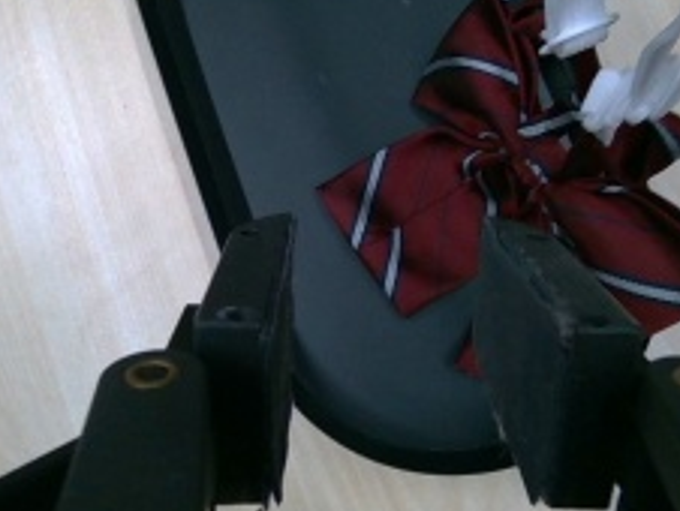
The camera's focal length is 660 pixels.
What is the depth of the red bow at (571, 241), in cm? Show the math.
Actual span ≈ 12.5 cm
Opposite edges: (413, 100), (666, 326)
Span in pixels = √((666 - 413)² + (326 - 100)²) = 339 px
Distance = focal length · actual span / span in pixels = 660 · 12.5 / 339 = 24.3 cm
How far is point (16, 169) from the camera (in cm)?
28.1
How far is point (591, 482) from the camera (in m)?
0.076
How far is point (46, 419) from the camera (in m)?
0.270
